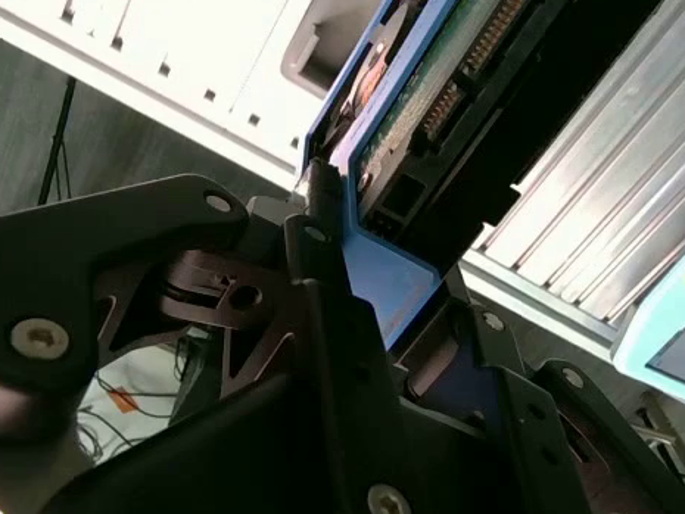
(1) Where along the depth axis is the spot at pixel 525,383, counting from the camera? Tell me briefly.
Solution: Roughly 0.104 m from the viewpoint.
(2) Is the spot at pixel 252,383 nearer to the camera than the spot at pixel 96,52, or the other way round? Tell me briefly.
Solution: That's the spot at pixel 252,383.
(3) Find the depth of the spot at pixel 47,80. Tell me briefly.
Solution: 1.278 m or so.
(4) Tell me the distance from the viewpoint to the spot at pixel 249,131. Tell me briefly.
Solution: 0.488 m, roughly.
